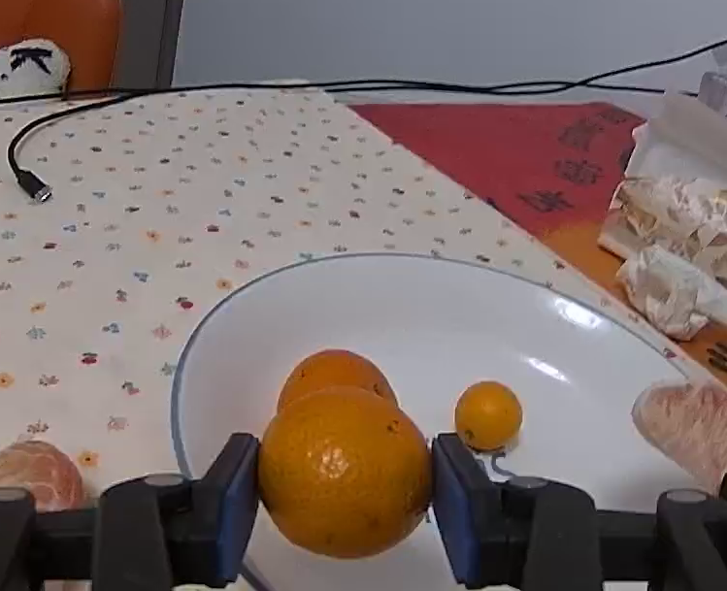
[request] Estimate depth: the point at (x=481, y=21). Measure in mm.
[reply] 1037
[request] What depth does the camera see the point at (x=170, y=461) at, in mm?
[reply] 237
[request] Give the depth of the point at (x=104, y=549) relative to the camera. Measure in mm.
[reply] 82
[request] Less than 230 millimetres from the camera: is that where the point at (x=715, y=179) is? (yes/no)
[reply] No.
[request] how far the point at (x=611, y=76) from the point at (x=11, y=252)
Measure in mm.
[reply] 810
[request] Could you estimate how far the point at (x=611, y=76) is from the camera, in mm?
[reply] 893
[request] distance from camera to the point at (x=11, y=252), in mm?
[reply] 316
